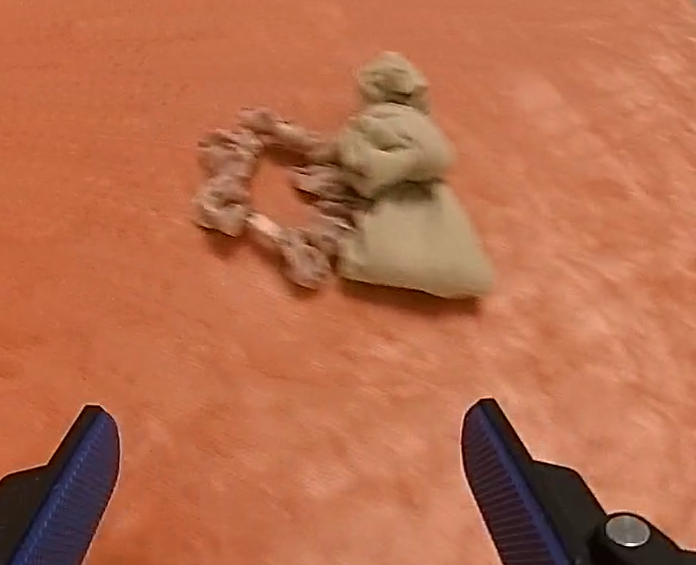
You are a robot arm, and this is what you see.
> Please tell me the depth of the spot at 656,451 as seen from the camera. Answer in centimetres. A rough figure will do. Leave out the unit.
26
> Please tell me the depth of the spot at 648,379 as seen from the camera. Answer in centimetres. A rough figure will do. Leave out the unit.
28
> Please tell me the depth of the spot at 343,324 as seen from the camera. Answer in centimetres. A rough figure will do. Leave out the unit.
24
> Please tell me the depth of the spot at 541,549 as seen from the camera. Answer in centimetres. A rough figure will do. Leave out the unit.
8
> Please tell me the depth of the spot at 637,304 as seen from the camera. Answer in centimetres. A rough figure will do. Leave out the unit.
30
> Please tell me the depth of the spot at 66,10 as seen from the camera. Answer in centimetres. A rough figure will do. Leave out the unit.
27
